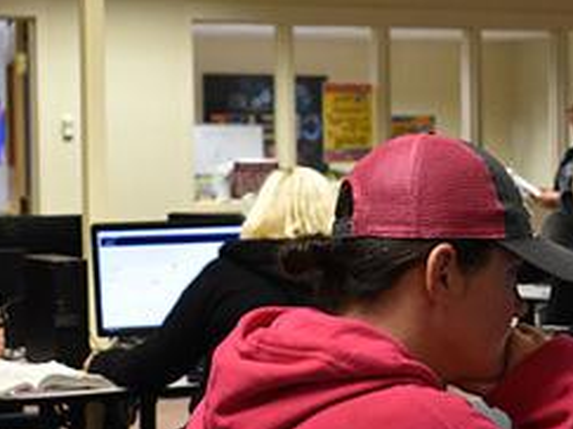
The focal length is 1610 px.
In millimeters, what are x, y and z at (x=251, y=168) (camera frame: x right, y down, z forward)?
(-232, -300, 10497)

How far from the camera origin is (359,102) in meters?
11.3

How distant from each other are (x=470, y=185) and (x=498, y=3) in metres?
9.70

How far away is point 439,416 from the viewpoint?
159 centimetres

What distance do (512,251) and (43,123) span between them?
8.29 meters

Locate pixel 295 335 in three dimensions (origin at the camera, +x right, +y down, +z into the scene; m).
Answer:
(0.01, 0.13, 1.71)

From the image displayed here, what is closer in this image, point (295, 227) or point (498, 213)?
point (498, 213)

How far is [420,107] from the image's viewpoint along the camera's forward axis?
15439 millimetres

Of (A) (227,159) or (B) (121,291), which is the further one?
(A) (227,159)

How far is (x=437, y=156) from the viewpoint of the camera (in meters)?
1.82

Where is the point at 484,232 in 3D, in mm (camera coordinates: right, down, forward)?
(222, 20, 1811)

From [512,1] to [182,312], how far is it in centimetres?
754

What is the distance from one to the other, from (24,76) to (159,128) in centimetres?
95

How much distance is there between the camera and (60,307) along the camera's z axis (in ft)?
17.2

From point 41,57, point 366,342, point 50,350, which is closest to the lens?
point 366,342

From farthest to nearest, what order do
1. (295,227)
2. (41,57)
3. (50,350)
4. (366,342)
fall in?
(41,57) → (50,350) → (295,227) → (366,342)

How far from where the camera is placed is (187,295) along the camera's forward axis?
432cm

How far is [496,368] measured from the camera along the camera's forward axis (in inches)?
74.0

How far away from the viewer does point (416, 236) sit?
1787 mm

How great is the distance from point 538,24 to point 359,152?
1.57 metres

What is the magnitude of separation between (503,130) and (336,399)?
44.2ft

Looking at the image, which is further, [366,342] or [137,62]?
[137,62]

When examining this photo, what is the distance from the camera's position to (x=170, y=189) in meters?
10.3
